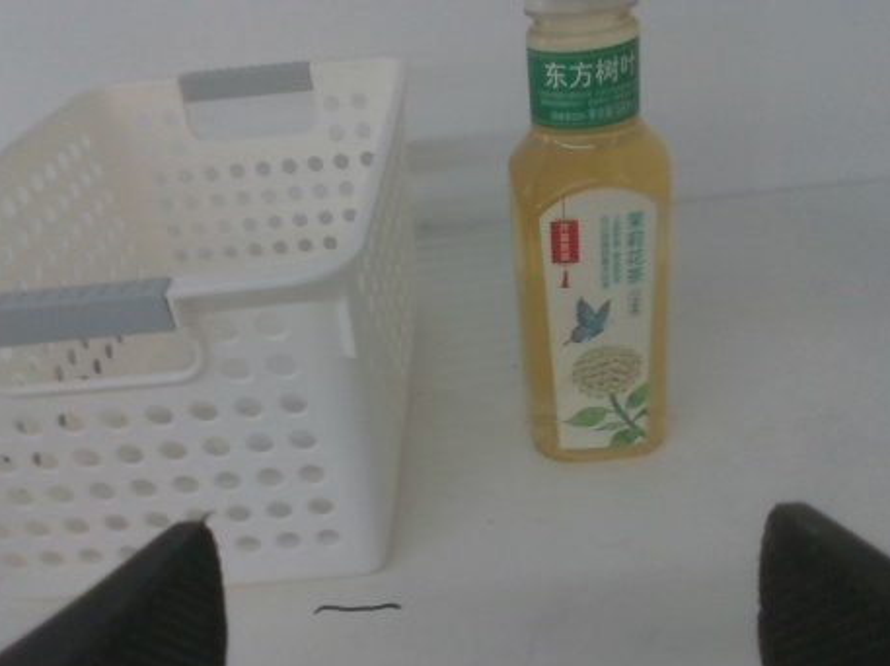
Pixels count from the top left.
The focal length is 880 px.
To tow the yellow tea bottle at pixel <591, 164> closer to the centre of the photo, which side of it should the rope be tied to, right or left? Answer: left
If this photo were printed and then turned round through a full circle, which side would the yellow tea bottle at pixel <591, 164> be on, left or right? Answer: right
